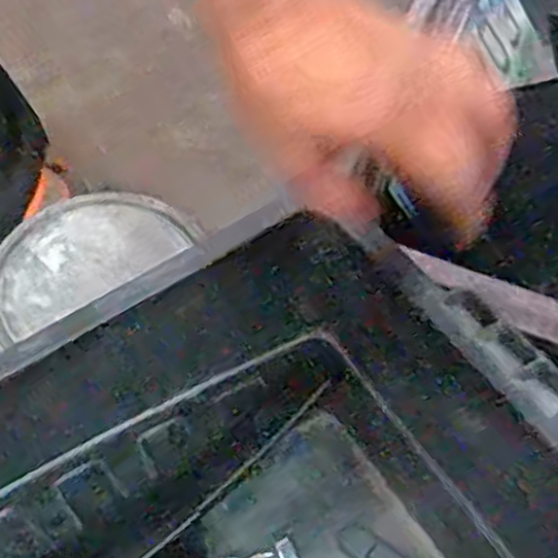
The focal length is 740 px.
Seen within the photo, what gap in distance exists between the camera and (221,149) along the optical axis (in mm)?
1153

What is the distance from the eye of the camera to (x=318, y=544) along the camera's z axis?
557mm

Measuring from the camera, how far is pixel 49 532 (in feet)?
1.68

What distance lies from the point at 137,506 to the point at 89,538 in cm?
3.9

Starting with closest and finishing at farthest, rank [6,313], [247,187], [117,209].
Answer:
[6,313], [117,209], [247,187]

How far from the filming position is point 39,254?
0.54 metres

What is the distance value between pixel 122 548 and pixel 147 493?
0.04 m

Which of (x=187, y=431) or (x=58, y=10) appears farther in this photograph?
(x=58, y=10)

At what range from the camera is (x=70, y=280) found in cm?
52.9

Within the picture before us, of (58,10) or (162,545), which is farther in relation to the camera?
(58,10)

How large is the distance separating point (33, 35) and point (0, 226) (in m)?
0.64

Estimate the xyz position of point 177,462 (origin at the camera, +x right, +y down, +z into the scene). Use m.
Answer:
(-0.076, 0.136, 0.544)

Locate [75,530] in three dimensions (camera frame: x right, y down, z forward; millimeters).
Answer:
(-145, 179, 517)

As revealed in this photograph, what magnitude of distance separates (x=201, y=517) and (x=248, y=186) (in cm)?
68.2

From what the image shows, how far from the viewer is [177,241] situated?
55.0cm

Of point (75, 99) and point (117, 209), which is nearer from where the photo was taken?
point (117, 209)

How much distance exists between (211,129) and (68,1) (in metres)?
0.31

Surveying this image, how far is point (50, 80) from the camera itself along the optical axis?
3.870 feet

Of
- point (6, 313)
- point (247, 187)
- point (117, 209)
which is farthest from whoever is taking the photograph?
point (247, 187)

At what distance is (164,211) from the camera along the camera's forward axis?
0.56 meters

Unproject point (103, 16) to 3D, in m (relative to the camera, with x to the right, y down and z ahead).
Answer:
(-0.280, -0.419, 1.170)

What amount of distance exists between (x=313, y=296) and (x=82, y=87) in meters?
0.83

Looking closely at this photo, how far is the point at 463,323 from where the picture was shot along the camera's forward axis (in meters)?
0.41
